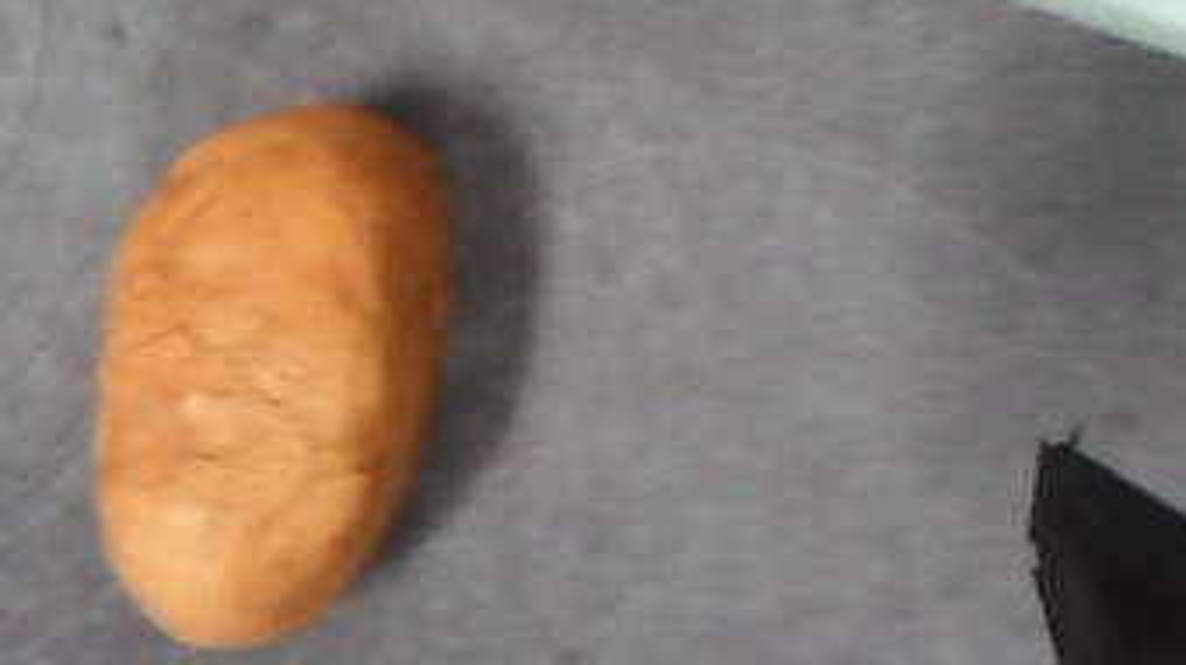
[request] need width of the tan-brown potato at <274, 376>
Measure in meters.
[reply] My estimate is 0.055 meters.
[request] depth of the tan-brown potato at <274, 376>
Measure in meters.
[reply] 0.251 meters.
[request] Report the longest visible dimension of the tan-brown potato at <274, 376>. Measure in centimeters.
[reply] close to 8.7 centimeters
